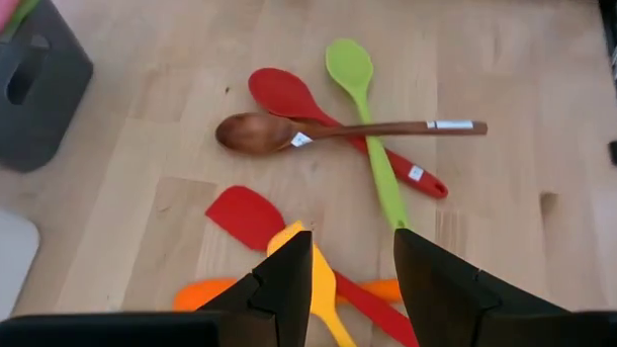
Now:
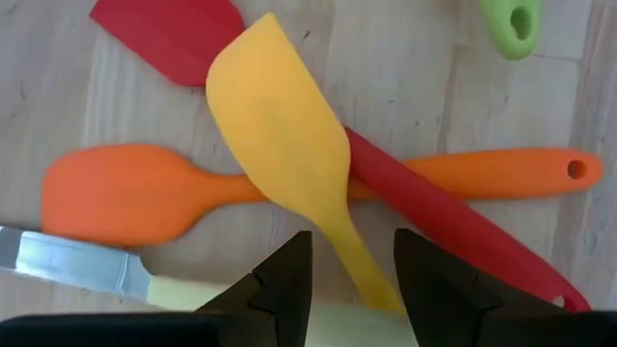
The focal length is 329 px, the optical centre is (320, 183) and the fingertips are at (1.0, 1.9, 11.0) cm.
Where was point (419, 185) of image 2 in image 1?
[367, 296]
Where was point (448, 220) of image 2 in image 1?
[382, 312]
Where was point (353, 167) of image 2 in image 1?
[337, 289]
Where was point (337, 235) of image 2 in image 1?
[332, 323]
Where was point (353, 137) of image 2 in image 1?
[336, 274]
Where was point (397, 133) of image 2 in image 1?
[355, 270]
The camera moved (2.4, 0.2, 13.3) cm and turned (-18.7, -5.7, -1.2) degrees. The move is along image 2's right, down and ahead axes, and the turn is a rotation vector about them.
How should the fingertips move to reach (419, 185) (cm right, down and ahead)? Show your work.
Same point in image 1: (367, 296)
Lens distortion: small
With the camera's turn undone = (367, 296) rotated by (18.7, 5.7, 1.2) degrees = (396, 187)
Parallax in x = 396 - 419 = -23 px
Pixels from centre = 396 - 320 = 76 px
Depth = (focal length * move right - pixels from centre * move ahead) / parallax = (329 * 2.4 - 76 * 13.3) / (-23) = (789.6 - 1010.8) / (-23) = -221.2 / (-23) = 9.6 cm
Right of the camera = (x - centre x) * depth / focal length = (419 - 320) * 9.6 / 329 = 2.9 cm
Down from the camera = (y - centre y) * depth / focal length = (185 - 183) * 9.6 / 329 = 0.1 cm
Offset = (right, down, depth) - fingertips = (2.9, 0.1, 9.6) - (1.0, 1.9, 11.0) = (1.9, -1.8, -1.4) cm
Between the fingers? no
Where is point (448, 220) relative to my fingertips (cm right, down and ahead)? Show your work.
Same point in image 1: (382, 312)
Lens distortion: small
With the camera's turn undone = (382, 312) rotated by (18.7, 5.7, 1.2) degrees = (410, 202)
Parallax in x = 410 - 448 = -38 px
Pixels from centre = 410 - 320 = 90 px
Depth = (focal length * move right - pixels from centre * move ahead) / parallax = (329 * 2.4 - 90 * 13.3) / (-38) = (789.6 - 1197) / (-38) = -407.4 / (-38) = 10.7 cm
Right of the camera = (x - centre x) * depth / focal length = (448 - 320) * 10.7 / 329 = 4.2 cm
Down from the camera = (y - centre y) * depth / focal length = (220 - 183) * 10.7 / 329 = 1.2 cm
Offset = (right, down, depth) - fingertips = (4.2, 1.2, 10.7) - (1.0, 1.9, 11.0) = (3.2, -0.7, -0.3) cm
Between the fingers? maybe
